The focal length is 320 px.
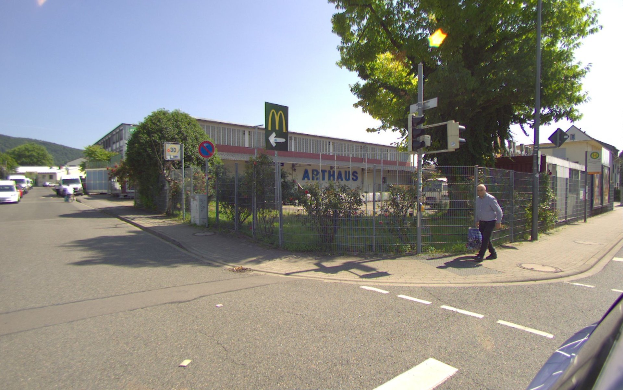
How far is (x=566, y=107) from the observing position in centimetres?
1241

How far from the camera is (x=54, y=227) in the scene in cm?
1188

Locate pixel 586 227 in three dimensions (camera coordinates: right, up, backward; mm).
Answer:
(11192, -1406, -12929)

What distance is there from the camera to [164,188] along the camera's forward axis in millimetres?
16098

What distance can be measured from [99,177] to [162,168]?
32287 mm

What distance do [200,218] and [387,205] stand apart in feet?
22.0

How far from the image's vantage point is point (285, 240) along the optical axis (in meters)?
8.43

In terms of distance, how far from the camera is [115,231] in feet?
36.2

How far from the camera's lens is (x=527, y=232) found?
10.9 metres

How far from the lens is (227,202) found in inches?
433

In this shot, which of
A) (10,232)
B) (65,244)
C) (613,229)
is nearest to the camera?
(65,244)

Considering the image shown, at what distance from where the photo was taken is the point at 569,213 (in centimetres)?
1438

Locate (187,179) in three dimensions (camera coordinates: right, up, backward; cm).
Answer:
(-500, 45, -1347)

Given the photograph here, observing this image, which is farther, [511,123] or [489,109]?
[511,123]

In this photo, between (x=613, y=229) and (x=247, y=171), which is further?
(x=613, y=229)

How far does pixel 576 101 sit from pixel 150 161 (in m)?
18.1

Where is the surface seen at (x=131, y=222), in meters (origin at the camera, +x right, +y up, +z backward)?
(-7.19, -1.21, -13.18)

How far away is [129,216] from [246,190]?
7917 millimetres

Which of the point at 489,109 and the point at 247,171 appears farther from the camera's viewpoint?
the point at 489,109

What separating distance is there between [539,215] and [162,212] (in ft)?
54.2

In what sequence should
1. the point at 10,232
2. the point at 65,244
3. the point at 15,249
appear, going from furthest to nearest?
the point at 10,232, the point at 65,244, the point at 15,249

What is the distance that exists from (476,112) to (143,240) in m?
13.1

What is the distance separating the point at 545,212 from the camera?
11.8 m
